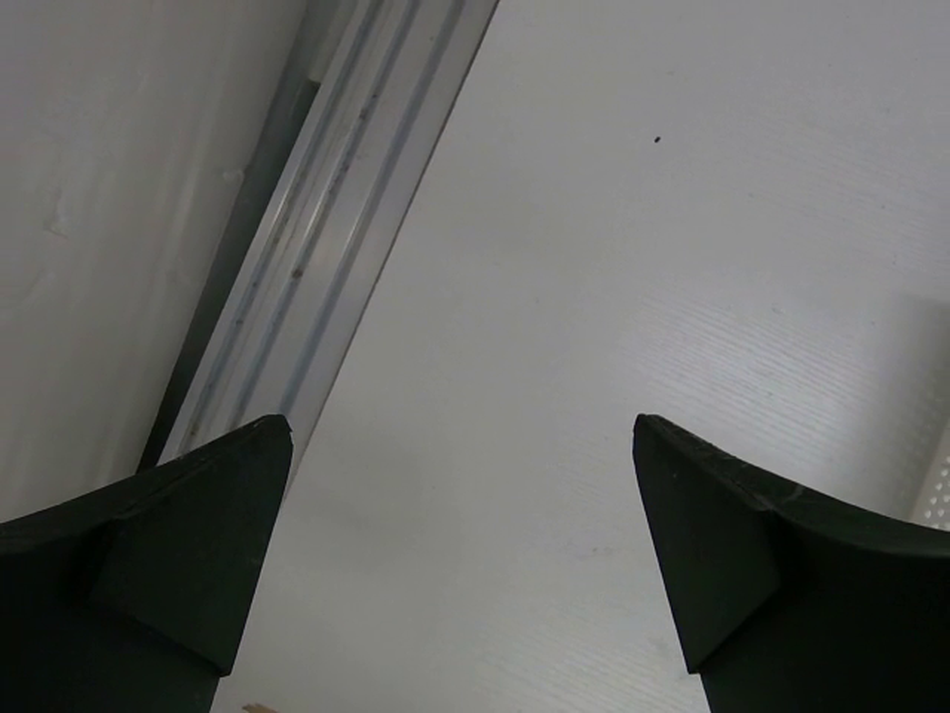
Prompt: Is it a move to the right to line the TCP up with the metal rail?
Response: No

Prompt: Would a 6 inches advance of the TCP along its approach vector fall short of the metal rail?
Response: Yes

